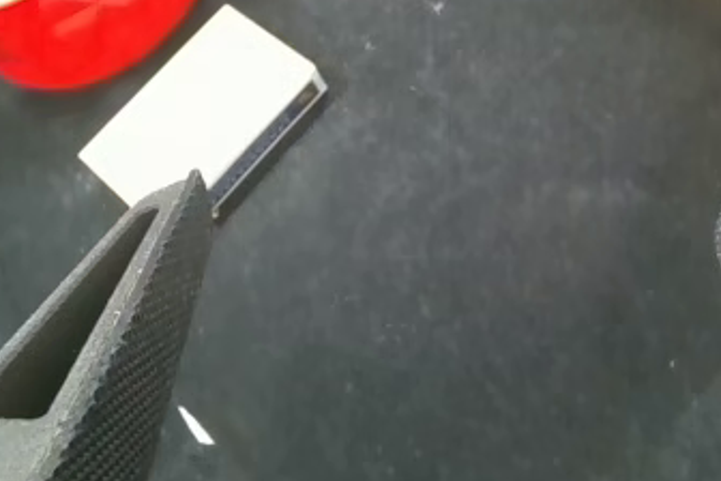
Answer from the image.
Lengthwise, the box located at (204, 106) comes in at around ten centimetres.
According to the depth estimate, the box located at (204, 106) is thirty centimetres from the camera.
